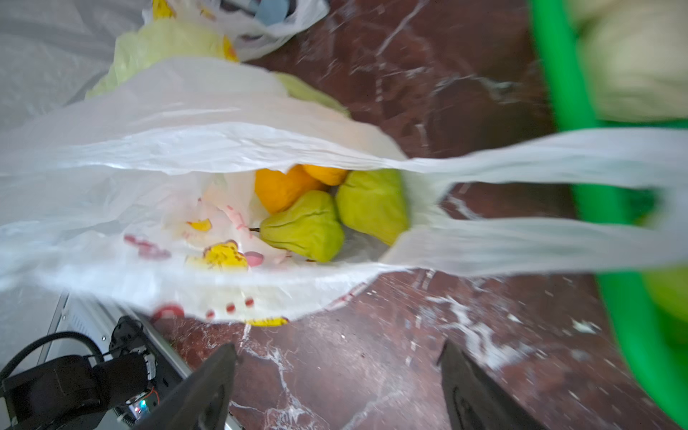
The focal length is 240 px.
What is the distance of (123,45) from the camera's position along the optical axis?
0.30 metres

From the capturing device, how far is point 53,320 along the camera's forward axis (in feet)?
1.75

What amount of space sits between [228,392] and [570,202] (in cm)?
29.6

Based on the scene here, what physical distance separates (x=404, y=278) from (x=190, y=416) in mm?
234

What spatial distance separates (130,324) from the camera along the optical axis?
423mm

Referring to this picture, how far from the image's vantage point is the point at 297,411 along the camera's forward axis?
0.30 m

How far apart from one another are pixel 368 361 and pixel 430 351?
0.228 ft

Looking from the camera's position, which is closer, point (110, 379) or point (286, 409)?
point (286, 409)

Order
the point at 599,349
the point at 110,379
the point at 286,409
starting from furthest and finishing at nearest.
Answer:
the point at 110,379 > the point at 286,409 > the point at 599,349

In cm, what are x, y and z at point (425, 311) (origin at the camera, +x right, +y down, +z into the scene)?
(9.5, 9.5, 25.8)

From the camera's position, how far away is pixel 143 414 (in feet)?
1.24

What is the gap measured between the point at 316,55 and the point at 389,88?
0.401 feet

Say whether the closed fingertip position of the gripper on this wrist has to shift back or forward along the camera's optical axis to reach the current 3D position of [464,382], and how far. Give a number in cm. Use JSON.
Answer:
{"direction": "back", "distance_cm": 1.8}

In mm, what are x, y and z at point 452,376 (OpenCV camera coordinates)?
(41, 53, 85)

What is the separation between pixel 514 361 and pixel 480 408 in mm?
214

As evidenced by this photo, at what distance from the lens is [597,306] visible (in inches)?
8.19

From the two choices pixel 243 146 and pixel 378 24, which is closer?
pixel 243 146

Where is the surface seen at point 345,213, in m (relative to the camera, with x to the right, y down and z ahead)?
(0.009, -0.002, 0.228)

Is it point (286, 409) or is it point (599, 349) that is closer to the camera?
point (599, 349)

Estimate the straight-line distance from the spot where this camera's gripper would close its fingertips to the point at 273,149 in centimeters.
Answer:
11.2

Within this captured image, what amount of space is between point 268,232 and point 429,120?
0.21 meters

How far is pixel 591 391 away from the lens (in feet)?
0.67

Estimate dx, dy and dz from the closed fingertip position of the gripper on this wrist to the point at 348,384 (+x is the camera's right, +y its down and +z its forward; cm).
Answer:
(1.4, 13.3, 18.7)

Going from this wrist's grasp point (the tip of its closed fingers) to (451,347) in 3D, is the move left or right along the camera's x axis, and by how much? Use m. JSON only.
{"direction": "right", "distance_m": 0.042}

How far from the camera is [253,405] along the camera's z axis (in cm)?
32.7

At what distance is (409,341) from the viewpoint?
26.1 cm

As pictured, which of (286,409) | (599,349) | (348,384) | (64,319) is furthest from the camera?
(64,319)
